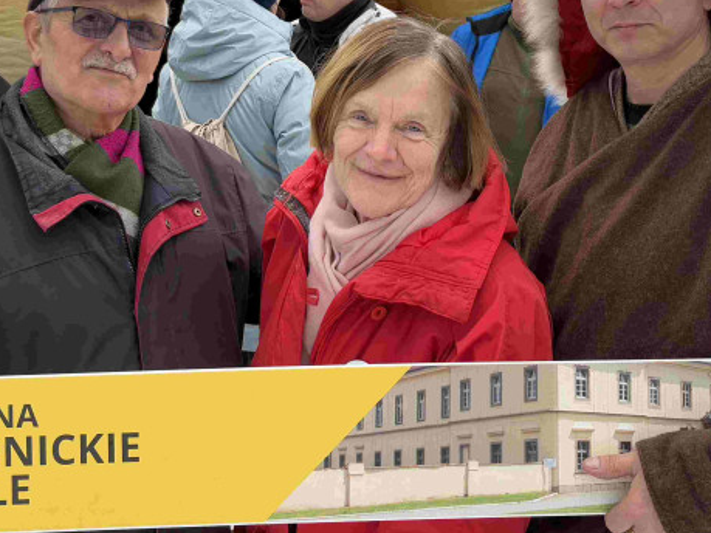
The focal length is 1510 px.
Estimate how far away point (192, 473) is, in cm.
162.9
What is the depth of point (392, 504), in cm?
164.5
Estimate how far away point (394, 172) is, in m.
1.736
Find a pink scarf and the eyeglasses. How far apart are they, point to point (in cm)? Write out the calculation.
Pink scarf: at (358, 245), depth ~ 173.1 cm
Eyeglasses: at (109, 24), depth ~ 170.8 cm
Difference across the image ~ 37.9 cm
Depth difference = 173.1 - 170.8 = 2.3 cm
Total distance = sqrt(difference across the image**2 + depth difference**2) = sqrt(37.9**2 + 2.3**2) = 38.0 cm
